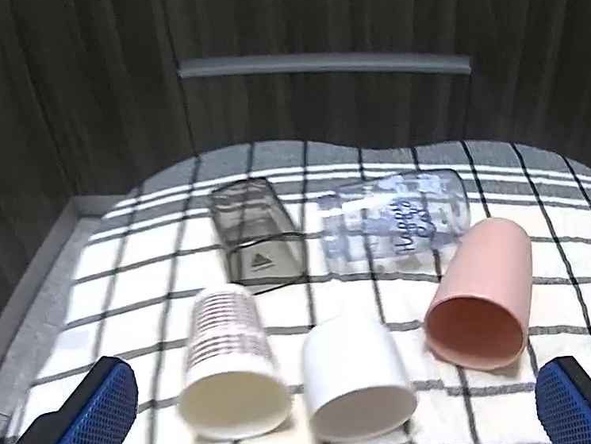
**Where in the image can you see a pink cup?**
(481,295)

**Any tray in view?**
no

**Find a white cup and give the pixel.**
(358,379)

